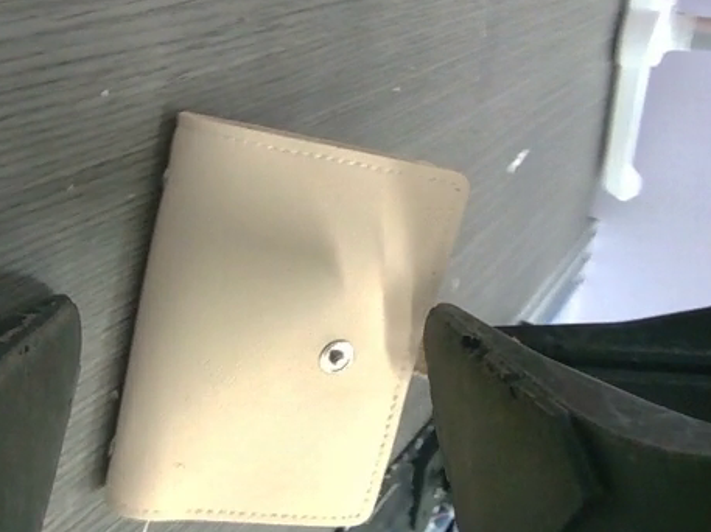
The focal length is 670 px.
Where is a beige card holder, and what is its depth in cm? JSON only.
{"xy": [307, 226], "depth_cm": 16.1}
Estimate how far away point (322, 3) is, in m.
0.192
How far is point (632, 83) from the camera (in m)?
0.540
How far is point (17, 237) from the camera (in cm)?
13.4
